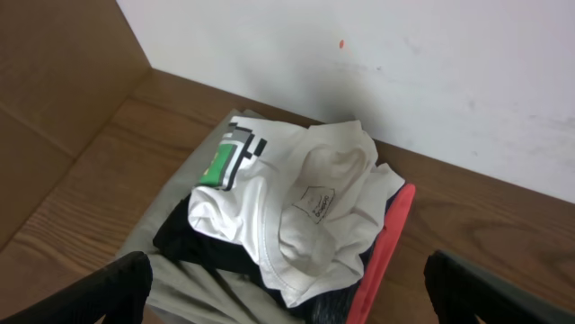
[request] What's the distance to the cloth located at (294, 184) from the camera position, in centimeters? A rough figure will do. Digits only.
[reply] 35
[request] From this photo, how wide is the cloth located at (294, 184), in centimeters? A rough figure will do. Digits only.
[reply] 22
